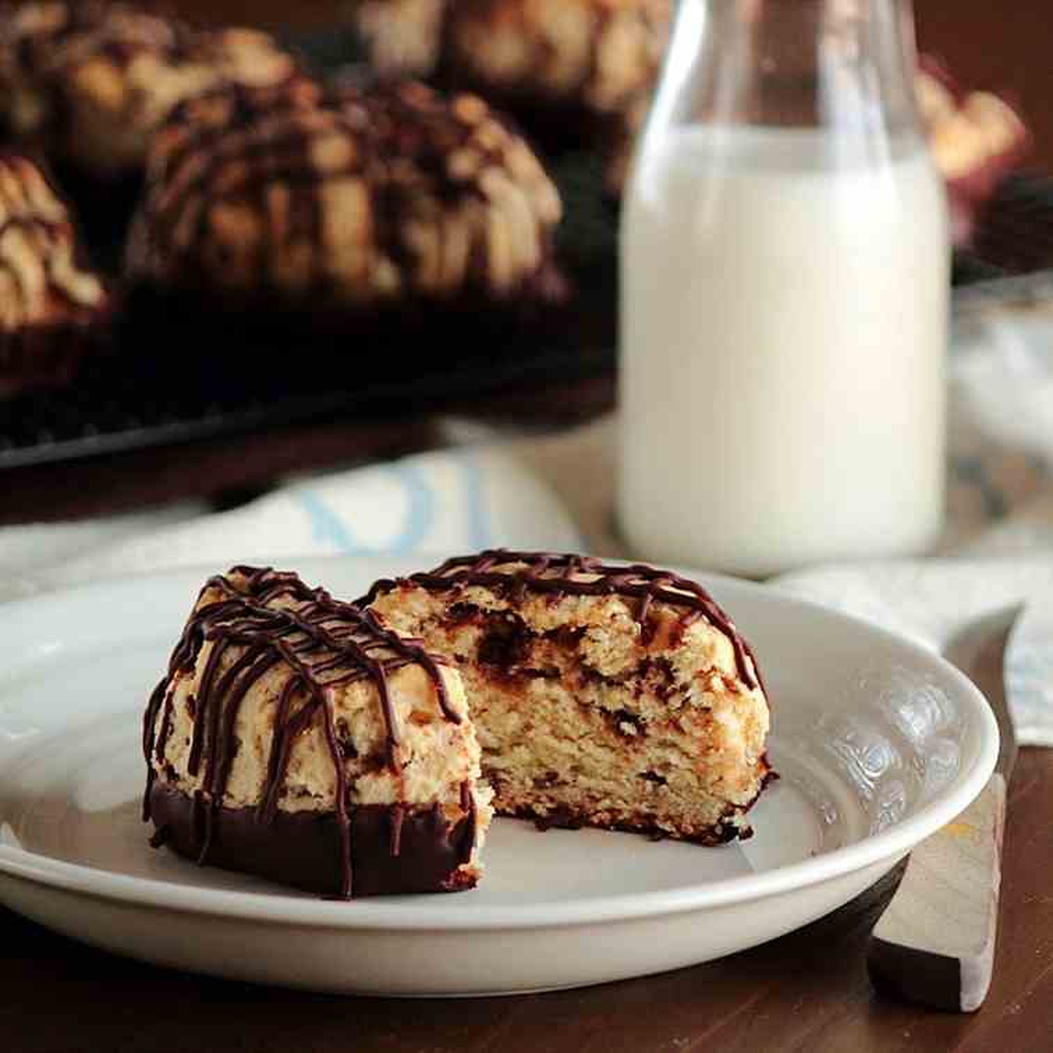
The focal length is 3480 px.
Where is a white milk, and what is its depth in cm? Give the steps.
Pixel: (782, 354)
Endpoints: (782, 133), (782, 567)
Size in pixels = 567 − 133 = 434 px
True size ≈ 8.3 cm
Depth = focal length × true size / size in pixels = 3480 × 8.3 / 434 = 66.6 cm
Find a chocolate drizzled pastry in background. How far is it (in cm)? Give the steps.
Pixel: (346, 204)
Endpoints: (149, 191), (559, 212)
Size in pixels = √((559 − 149)² + (212 − 191)²) = 411 px
True size ≈ 8.5 cm
Depth = focal length × true size / size in pixels = 3480 × 8.5 / 411 = 72.0 cm
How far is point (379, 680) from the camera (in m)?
0.476
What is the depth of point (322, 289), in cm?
71.6
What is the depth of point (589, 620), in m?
0.509
